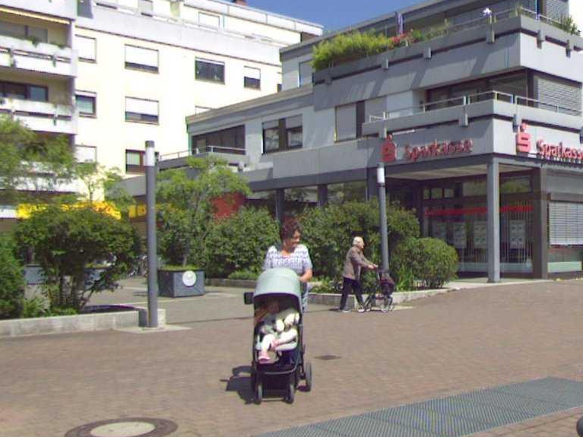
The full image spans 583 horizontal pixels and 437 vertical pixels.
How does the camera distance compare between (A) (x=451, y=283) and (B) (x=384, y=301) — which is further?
(A) (x=451, y=283)

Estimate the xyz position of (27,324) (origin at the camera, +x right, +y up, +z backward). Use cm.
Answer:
(-402, -160, -1230)

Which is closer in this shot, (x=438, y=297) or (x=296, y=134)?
(x=438, y=297)

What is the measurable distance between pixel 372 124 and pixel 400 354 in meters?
15.8

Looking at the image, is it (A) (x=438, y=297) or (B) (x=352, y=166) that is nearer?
(A) (x=438, y=297)

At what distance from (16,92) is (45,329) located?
99.6ft

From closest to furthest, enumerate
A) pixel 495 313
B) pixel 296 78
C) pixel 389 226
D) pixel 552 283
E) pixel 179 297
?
1. pixel 495 313
2. pixel 389 226
3. pixel 552 283
4. pixel 179 297
5. pixel 296 78

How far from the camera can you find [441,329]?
11.2 meters

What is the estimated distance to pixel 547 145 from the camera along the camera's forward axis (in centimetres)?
2145

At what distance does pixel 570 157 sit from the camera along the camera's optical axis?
2230cm

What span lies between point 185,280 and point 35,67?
1966cm

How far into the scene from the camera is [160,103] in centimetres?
4258

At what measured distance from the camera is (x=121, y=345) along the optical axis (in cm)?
1050

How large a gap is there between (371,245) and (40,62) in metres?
25.4

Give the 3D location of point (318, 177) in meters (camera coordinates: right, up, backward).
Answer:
(1.00, 1.35, -26.02)

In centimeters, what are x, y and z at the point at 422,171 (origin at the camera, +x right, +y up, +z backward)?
(413, 142, -2345)

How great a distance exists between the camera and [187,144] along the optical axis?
123ft

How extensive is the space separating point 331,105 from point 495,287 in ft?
41.0

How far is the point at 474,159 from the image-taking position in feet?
67.9

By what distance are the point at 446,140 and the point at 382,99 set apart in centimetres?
570

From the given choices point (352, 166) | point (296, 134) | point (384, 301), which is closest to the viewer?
point (384, 301)

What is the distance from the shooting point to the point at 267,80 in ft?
153

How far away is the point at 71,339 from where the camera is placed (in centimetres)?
1143
